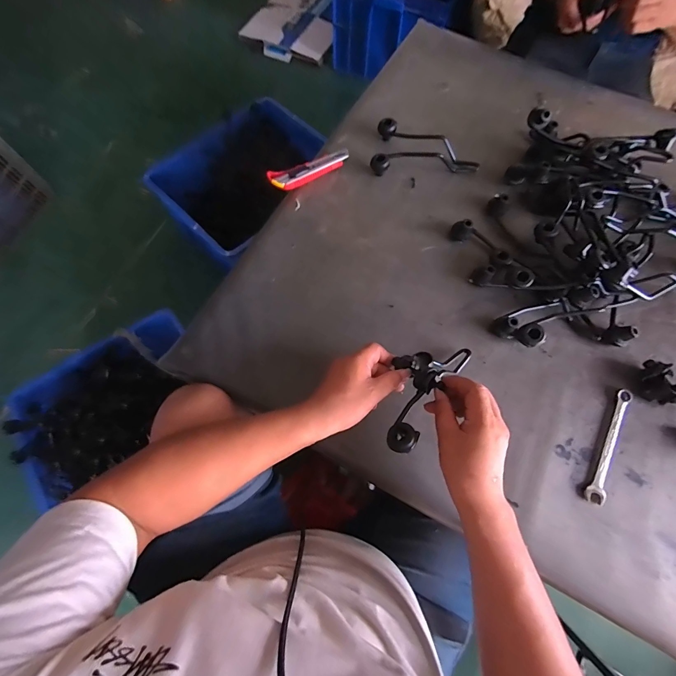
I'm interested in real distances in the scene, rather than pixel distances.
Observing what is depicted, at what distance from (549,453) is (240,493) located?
41.9cm

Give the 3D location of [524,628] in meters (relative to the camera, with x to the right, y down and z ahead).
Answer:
(0.170, 0.265, 0.300)

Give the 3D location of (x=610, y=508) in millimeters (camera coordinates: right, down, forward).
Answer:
(350, 219, 422)

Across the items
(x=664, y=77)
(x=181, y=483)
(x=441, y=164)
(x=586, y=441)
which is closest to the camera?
(x=181, y=483)

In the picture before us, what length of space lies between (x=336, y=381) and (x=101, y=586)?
0.886 feet

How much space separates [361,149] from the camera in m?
0.622

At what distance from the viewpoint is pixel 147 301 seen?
1240mm

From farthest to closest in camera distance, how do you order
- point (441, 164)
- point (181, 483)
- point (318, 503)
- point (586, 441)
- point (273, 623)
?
point (318, 503), point (441, 164), point (586, 441), point (181, 483), point (273, 623)

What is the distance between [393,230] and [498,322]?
229 mm

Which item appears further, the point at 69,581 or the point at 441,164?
the point at 441,164

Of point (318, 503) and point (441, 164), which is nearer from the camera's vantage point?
point (441, 164)

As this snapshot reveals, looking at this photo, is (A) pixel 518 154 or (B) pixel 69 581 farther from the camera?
(A) pixel 518 154

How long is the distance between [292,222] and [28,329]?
146.7 cm

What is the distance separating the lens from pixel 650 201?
1.788 ft

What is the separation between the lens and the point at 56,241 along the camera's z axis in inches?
55.44

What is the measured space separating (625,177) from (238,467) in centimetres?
75.8

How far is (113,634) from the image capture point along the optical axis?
0.746ft

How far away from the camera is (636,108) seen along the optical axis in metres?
0.674

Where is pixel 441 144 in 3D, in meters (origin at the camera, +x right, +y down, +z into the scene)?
(0.188, -0.353, 0.599)

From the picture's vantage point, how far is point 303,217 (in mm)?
565

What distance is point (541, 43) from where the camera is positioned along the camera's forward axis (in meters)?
0.807

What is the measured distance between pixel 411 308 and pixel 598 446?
0.316m

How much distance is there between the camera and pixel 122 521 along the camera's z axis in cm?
30.6
